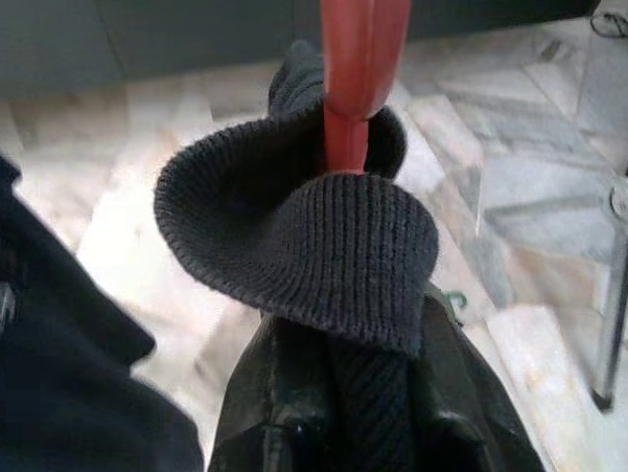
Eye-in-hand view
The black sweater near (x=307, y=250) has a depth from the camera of 63 mm.
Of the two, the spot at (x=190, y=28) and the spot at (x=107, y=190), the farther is the spot at (x=107, y=190).
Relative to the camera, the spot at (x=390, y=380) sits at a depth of 58 mm.
